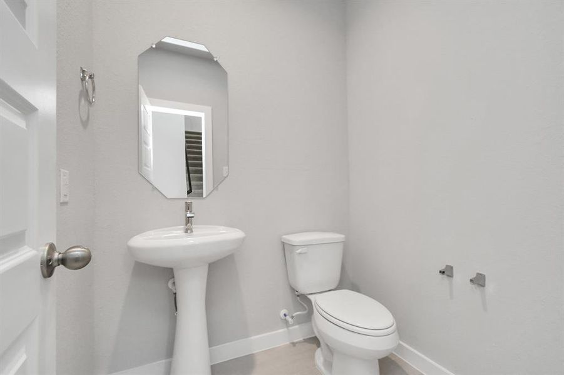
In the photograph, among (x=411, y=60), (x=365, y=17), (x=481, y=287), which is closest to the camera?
(x=481, y=287)

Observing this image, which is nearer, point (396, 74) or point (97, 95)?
point (97, 95)

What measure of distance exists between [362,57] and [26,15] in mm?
1891

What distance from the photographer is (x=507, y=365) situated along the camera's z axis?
3.65 ft

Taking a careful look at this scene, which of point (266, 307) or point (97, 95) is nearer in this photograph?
point (97, 95)

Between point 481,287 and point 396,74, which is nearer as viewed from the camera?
point 481,287

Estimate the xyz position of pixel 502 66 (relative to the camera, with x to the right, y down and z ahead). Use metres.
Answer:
(0.94, -0.52, 1.13)

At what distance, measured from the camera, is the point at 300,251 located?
63.8 inches

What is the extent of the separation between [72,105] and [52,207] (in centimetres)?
73

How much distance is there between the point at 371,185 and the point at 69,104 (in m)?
1.67

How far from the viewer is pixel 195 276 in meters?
1.29

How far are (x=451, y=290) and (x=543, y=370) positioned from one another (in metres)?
0.39

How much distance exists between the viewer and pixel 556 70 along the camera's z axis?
985 millimetres

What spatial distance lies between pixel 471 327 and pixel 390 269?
19.4 inches

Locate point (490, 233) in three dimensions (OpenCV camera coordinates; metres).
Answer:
(0.92, 0.20, 1.17)

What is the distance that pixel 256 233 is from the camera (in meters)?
1.71

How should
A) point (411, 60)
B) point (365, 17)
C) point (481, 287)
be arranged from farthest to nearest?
point (365, 17)
point (411, 60)
point (481, 287)

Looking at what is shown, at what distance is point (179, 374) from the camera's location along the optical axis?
1259 mm

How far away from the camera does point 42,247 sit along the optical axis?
459mm

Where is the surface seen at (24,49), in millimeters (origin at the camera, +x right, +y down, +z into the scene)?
(-380, -204, 391)

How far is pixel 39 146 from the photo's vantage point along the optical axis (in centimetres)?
45

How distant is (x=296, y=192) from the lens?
1.84m

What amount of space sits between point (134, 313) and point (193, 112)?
45.8 inches
